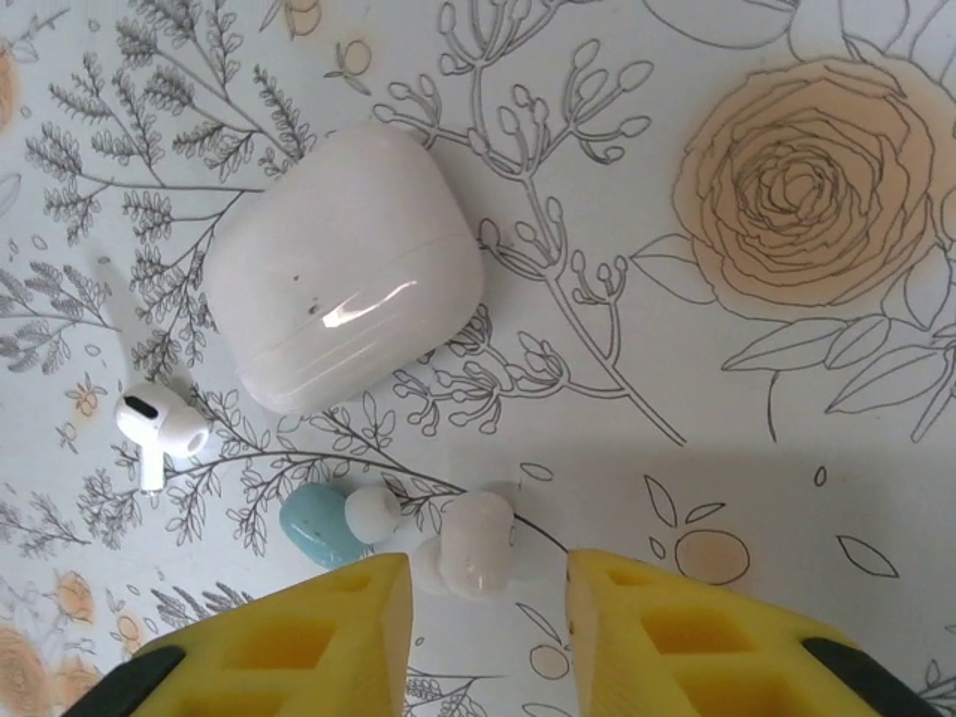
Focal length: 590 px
Q1. Sweeping your eyes left to right across the picture, which one do you see second, the teal-and-white earbud at column 336, row 520 or the stemmed white earbud at column 160, row 430?
A. the teal-and-white earbud
B. the stemmed white earbud
A1. A.

Q2. Suppose the teal-and-white earbud at column 336, row 520 and the stemmed white earbud at column 160, row 430 switched positions. On which side of the teal-and-white earbud at column 336, row 520 would the stemmed white earbud at column 160, row 430 then be, right or left?
A. right
B. left
A2. A.

